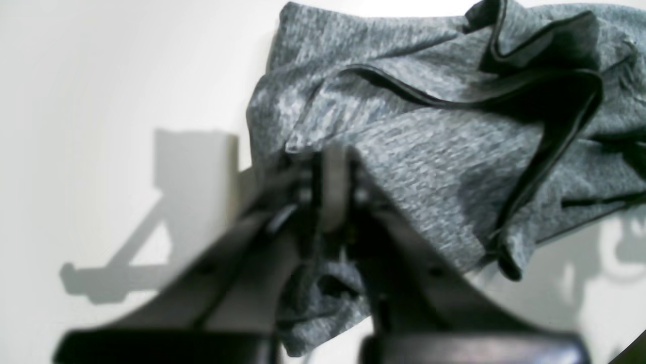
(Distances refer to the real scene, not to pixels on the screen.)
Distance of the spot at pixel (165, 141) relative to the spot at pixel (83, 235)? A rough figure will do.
6 cm
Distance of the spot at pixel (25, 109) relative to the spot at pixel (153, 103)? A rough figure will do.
6 cm
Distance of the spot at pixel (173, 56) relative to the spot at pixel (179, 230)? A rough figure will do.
9 cm
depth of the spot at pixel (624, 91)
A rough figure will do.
18 cm
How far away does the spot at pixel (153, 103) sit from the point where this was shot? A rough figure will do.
14 cm
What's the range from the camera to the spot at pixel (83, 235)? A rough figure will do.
13 cm
